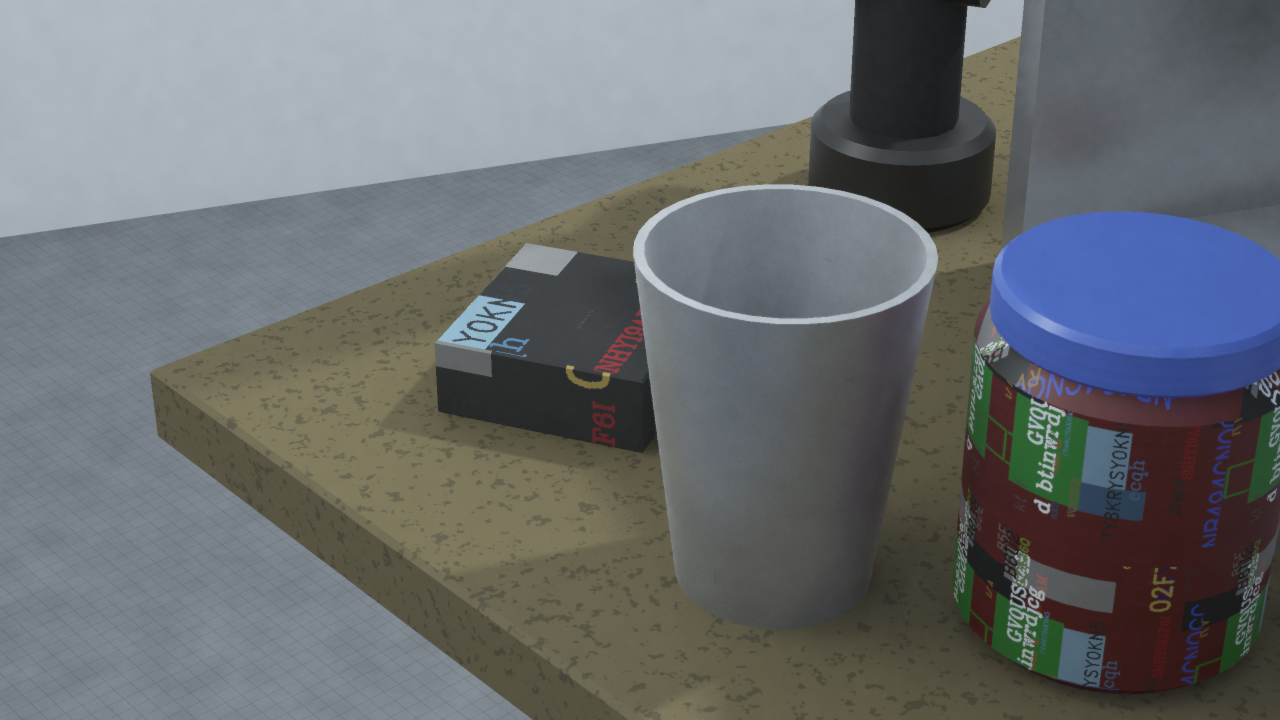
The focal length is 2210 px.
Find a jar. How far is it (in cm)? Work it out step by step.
Position in the image: (1122, 452)
Edges: (1103, 692), (1145, 213)
Size in the image = sqrt((1145 - 1103)^2 + (692 - 213)^2) = 481 px
Actual size ≈ 13.3 cm
Distance = focal length * actual size / size in the image = 2210 * 13.3 / 481 = 61.1 cm
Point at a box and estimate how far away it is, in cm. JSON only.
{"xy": [553, 351], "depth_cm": 72.1}
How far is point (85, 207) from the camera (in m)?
2.944
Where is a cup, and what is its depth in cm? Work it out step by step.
Position in the image: (780, 391)
Edges: (710, 612), (800, 185)
Size in the image = sqrt((800 - 710)^2 + (612 - 185)^2) = 436 px
Actual size ≈ 12.7 cm
Distance = focal length * actual size / size in the image = 2210 * 12.7 / 436 = 64.4 cm
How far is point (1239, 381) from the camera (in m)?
0.564
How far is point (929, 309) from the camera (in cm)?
80.4
